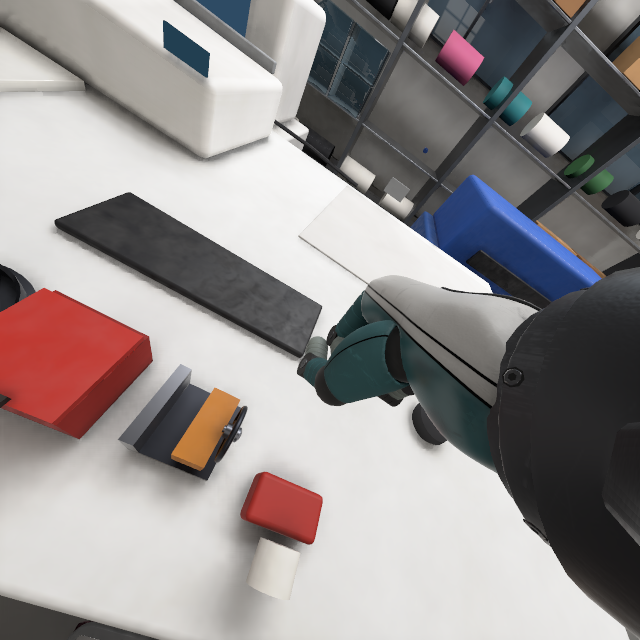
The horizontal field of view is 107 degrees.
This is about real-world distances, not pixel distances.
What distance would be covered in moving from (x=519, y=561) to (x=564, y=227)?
475.1 cm

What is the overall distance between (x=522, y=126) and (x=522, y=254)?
2.615 m

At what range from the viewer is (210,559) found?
31.0 centimetres

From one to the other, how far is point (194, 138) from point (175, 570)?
1.033 metres

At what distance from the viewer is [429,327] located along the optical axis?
0.233 feet

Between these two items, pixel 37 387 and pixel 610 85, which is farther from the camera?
pixel 610 85

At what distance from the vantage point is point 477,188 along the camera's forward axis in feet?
5.636

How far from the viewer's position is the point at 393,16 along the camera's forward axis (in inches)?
84.79

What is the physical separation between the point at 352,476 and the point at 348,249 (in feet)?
2.414

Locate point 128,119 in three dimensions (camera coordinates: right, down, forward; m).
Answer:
(-0.608, -0.636, 0.738)

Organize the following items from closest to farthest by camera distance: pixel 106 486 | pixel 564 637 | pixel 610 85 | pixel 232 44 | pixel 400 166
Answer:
pixel 106 486 < pixel 564 637 < pixel 232 44 < pixel 610 85 < pixel 400 166

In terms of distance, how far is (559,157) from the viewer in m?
2.980

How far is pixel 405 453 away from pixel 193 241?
0.706m

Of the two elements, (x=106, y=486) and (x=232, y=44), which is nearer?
(x=106, y=486)

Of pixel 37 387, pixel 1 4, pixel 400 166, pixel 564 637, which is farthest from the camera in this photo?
pixel 400 166

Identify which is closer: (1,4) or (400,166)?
(1,4)

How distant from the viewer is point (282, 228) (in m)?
0.797

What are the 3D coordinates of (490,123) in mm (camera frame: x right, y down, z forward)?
(1722, -1985, 2351)

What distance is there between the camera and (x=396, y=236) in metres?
1.201

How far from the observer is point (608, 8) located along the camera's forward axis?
2.216m

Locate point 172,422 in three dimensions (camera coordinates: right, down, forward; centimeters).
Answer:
(-22.6, 15.7, 35.7)

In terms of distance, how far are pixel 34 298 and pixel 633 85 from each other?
4013 mm

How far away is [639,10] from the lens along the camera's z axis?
7.160 ft
